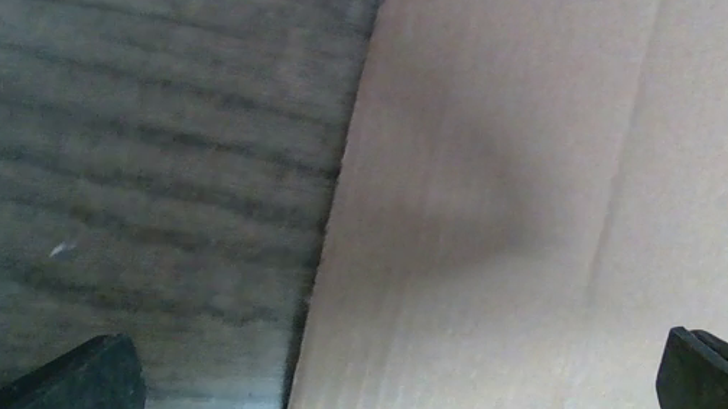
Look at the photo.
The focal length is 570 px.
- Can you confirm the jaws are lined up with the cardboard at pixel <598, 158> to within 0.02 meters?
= Nope.
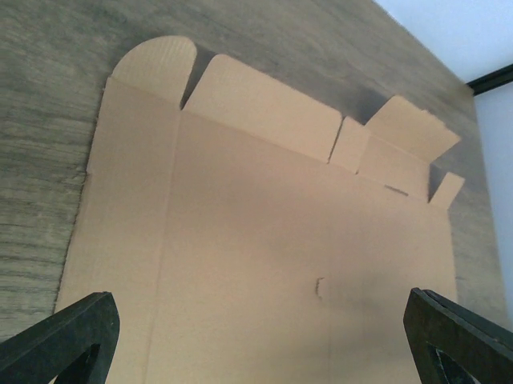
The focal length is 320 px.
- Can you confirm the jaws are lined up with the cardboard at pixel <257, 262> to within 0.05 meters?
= Nope.
